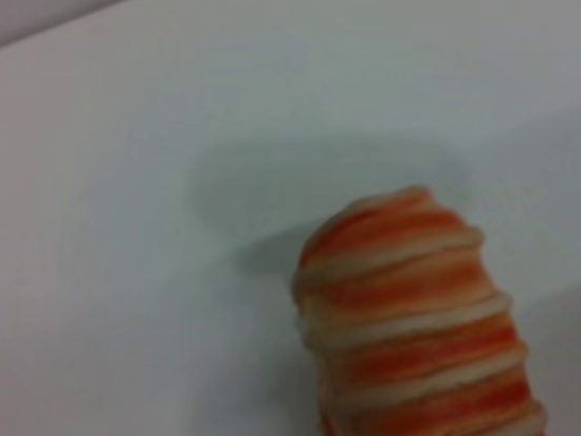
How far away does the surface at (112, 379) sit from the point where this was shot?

about 23.3cm

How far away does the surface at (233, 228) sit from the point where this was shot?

about 24.8cm

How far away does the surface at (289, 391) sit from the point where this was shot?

about 22.6cm

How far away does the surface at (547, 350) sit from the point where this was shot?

about 22.3cm

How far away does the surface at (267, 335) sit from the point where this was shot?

about 23.4cm

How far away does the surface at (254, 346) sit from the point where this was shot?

about 23.3cm

